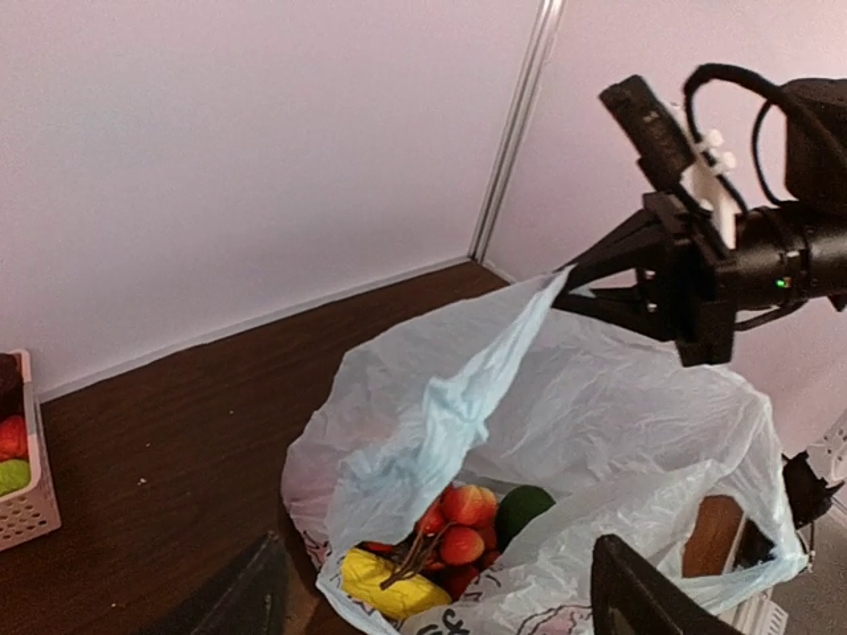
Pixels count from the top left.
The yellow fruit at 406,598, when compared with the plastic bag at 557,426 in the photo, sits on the left.
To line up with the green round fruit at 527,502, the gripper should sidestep right.
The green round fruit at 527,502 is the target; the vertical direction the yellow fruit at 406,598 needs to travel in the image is up.
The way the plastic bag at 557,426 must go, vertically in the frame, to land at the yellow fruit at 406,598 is down.
